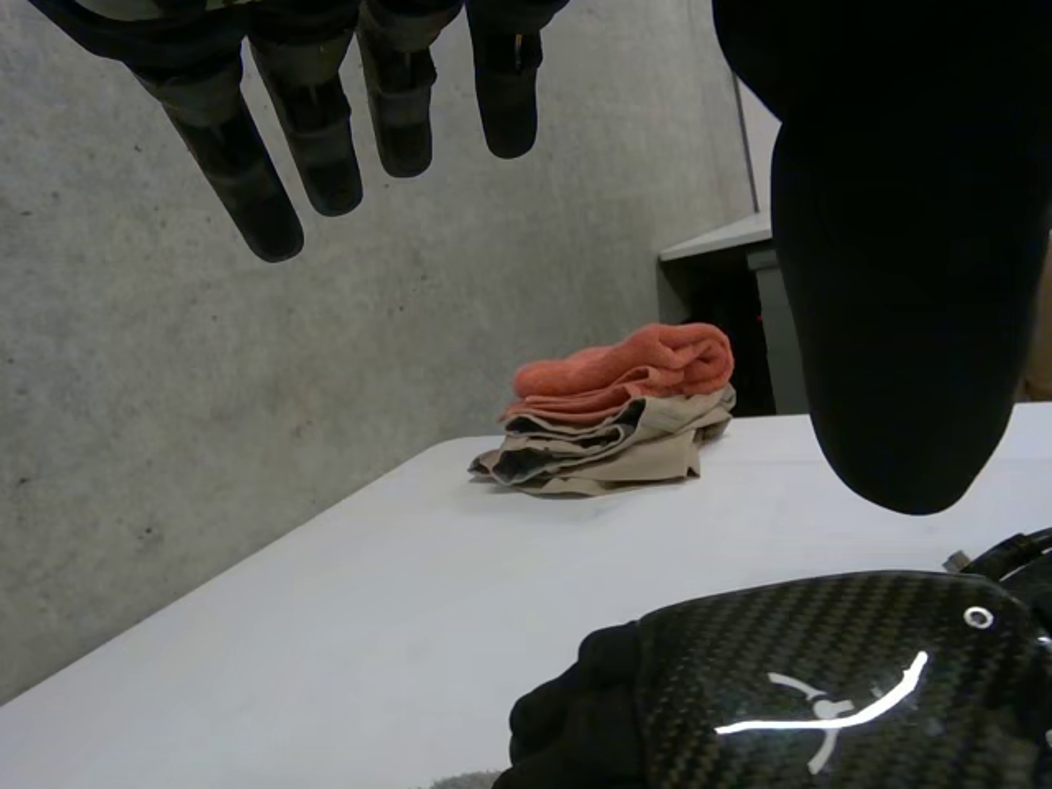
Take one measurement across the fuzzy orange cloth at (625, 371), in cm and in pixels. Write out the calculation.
Actual size: about 22.9 cm
Opposite edges: (522, 397), (728, 347)
Size in the image = sqrt((728 - 522)^2 + (397 - 347)^2) = 212 px
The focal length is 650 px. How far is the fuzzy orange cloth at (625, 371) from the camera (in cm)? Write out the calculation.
Depth = focal length * actual size / size in the image = 650 * 22.9 / 212 = 70.2 cm
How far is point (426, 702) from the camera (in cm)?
38.7
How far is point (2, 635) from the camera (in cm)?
53.7
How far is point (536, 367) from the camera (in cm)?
73.3
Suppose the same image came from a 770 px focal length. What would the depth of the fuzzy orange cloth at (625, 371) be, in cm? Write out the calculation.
Depth = focal length * actual size / size in the image = 770 * 22.9 / 212 = 83.2 cm
